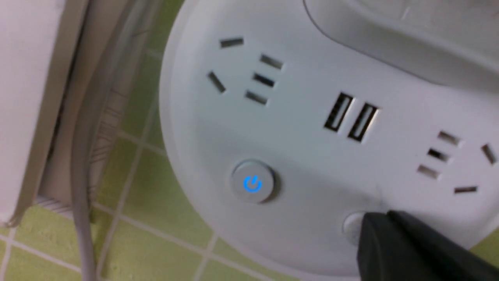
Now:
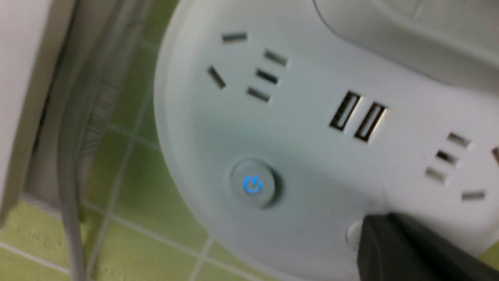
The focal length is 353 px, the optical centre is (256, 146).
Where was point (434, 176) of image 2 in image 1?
[426, 173]
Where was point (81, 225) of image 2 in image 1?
[91, 225]
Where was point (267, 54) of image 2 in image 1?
[263, 58]
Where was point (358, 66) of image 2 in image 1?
[350, 69]
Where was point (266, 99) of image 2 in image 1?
[264, 102]
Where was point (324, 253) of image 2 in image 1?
[322, 248]
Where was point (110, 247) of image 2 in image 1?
[120, 246]
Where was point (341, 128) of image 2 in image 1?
[335, 129]
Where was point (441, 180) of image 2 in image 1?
[434, 177]
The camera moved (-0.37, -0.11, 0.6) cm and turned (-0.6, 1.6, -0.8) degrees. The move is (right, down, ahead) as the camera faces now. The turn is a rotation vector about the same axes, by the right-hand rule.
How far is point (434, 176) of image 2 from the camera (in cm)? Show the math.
In image 1: (426, 173)
Lens distortion: small
With the camera's turn undone = (426, 173) rotated by (0.6, -1.6, 0.8) degrees = (414, 171)
Shift in x = 414 - 434 = -20 px
Pixels from centre = 414 - 256 = 158 px
Depth = (focal length × move right - pixels from centre × move ahead) / shift = (353 × (-0.37) - 158 × 0.6) / (-20) = (-130.61 - 94.8) / (-20) = -225.41 / (-20) = 11.3 cm
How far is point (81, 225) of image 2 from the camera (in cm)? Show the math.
In image 1: (91, 225)
Lens distortion: small
With the camera's turn undone = (91, 225) rotated by (0.6, -1.6, 0.8) degrees = (78, 220)
Shift in y = 220 - 225 = -5 px, too small to triangulate
Estimated depth ≈ 16.6 cm
